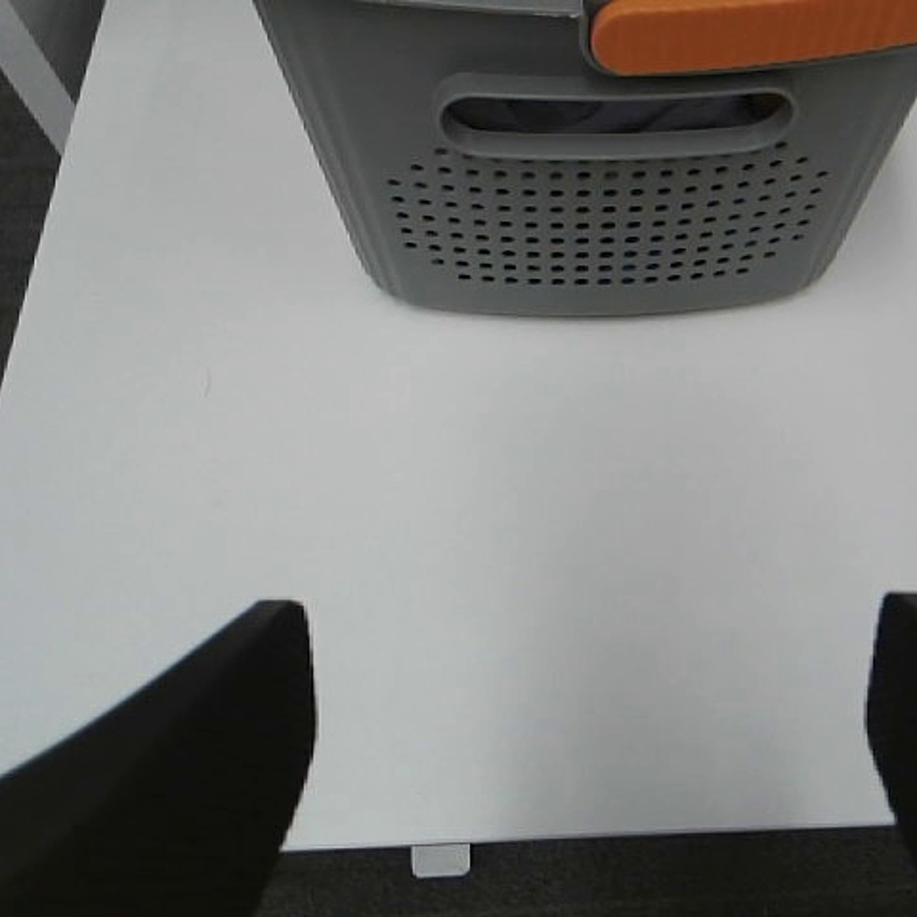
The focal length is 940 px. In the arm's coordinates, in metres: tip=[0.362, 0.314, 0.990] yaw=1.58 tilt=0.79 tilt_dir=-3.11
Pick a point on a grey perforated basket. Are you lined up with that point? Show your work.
Grey perforated basket: pixel (472, 220)
Going straight down, the gripper lands at: (585, 784)
Gap right in the image ≈ -0.046 m
Gap up in the image ≈ 0.205 m
Image right, in the arm's axes = (cos(yaw), sin(yaw)) = (cos(1.58), sin(1.58)) = (-0.009, 1.000)
Image up, in the arm's axes = (-sin(yaw), cos(yaw)) = (-1.000, -0.009)
Move = gap right × image right + gap up × image up = -0.046 × (-0.009, 1.000) + 0.205 × (-1.000, -0.009) = (-0.205, -0.048) m
Goal = tip + move = (0.362, 0.314) + (-0.205, -0.048) = (0.157, 0.266) m
Distance to move = √((-0.205)² + (-0.048)²) = 0.211 m
Lined up (within 0.02 m)? 0.211 ≥ 0.02, so no
